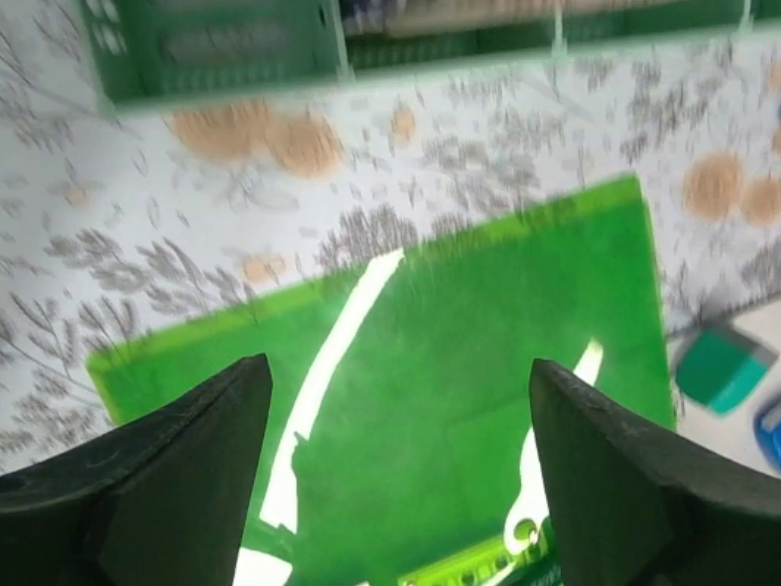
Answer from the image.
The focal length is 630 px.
The distance from the fingertips to the green folder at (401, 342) is 8.2 inches.
